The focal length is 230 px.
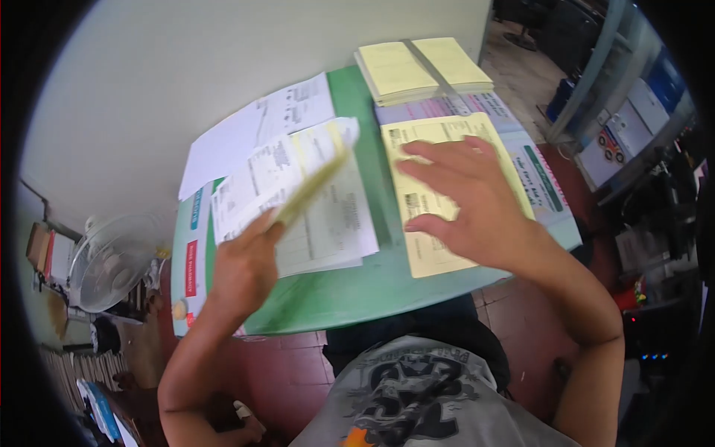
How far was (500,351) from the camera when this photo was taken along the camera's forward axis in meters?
0.38

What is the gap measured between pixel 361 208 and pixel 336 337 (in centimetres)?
33.1

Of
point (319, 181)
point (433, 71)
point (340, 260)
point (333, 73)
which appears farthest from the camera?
point (333, 73)

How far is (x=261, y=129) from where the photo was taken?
0.48 metres

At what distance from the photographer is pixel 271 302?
34.0 centimetres

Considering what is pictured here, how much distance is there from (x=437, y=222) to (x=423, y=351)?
0.812 feet

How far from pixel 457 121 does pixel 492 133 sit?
71mm

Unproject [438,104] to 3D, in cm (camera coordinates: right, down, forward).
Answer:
(16.1, -26.8, 42.8)

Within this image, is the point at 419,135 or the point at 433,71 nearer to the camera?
the point at 419,135

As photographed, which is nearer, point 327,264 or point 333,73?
point 327,264

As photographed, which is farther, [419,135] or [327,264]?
[419,135]

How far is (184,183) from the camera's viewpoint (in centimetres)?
48.7

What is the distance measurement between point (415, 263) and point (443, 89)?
380mm

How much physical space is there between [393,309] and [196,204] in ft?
1.65

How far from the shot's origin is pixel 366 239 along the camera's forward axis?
12.74 inches

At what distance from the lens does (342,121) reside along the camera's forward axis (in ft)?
1.29

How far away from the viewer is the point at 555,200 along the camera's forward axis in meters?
0.31

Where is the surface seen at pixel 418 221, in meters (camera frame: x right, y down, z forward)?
(0.053, -0.006, 0.219)

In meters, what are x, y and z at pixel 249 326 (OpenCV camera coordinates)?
(-0.194, 0.168, 0.327)

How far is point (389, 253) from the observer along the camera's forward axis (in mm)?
338

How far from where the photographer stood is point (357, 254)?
32.5 cm

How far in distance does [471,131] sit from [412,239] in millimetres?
241

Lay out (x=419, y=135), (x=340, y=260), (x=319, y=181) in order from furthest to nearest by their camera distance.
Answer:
(x=419, y=135) > (x=340, y=260) > (x=319, y=181)
